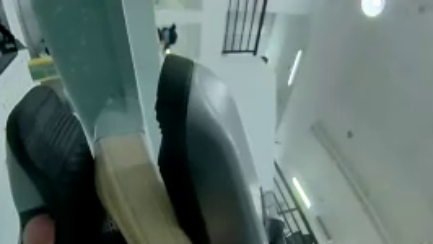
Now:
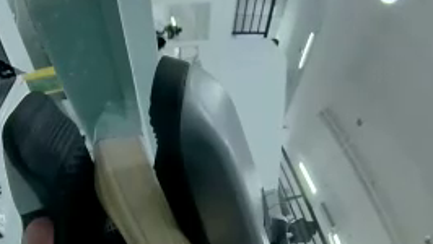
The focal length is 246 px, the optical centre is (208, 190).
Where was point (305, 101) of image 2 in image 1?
[295, 117]
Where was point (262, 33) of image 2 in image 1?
[252, 51]
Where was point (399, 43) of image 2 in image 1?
[384, 54]
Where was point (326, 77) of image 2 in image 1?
[315, 92]
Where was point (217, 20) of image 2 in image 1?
[207, 39]
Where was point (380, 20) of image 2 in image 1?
[364, 33]
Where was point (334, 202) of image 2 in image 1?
[329, 215]
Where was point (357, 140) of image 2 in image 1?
[348, 152]
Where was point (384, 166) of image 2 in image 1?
[377, 176]
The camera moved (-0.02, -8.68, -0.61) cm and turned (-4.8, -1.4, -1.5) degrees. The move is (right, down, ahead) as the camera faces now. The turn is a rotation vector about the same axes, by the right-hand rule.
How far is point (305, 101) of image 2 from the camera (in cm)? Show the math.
Match in image 1: (295, 117)
Lens distortion: too large to triangulate
Depth ~ 581.8 cm
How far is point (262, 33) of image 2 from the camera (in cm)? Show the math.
Match in image 1: (252, 51)
Lens distortion: too large to triangulate
Depth ~ 459.7 cm
